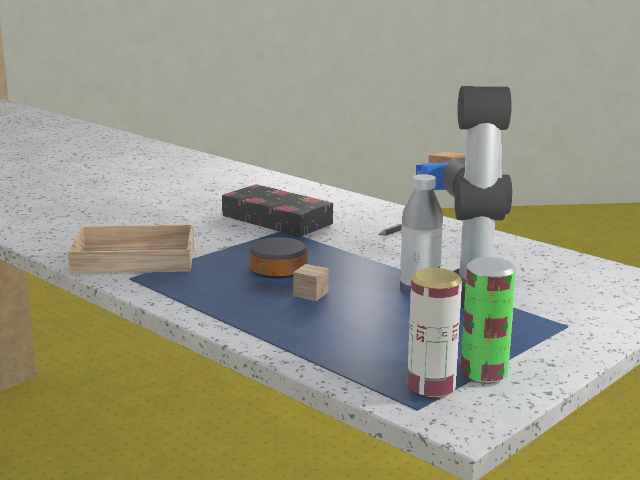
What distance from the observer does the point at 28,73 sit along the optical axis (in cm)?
408.4

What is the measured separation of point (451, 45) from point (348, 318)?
3.20m

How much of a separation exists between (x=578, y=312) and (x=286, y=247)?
41.5 cm

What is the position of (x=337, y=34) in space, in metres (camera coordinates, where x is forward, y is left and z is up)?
(4.172, -0.076, 0.892)

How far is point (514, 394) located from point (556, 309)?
254mm

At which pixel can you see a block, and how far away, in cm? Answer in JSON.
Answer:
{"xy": [310, 282], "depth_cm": 128.5}

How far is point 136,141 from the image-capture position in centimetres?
214.6

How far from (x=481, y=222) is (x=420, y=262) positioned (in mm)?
102

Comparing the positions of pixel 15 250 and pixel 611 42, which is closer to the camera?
pixel 15 250

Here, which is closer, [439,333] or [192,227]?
[439,333]

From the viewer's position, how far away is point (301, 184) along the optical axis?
1.83 m

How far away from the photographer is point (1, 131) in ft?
7.32

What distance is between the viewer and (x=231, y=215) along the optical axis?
162.0 cm

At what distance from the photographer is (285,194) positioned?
63.98 inches

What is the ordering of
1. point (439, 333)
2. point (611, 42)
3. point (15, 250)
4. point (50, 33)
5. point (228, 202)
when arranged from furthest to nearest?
point (611, 42), point (50, 33), point (228, 202), point (15, 250), point (439, 333)

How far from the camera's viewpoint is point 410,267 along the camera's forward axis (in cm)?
129.3

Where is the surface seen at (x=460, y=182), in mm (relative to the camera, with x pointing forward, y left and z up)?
(1233, -180, 74)

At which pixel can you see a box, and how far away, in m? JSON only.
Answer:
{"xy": [277, 210], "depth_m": 1.549}

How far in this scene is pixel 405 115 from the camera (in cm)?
432.5
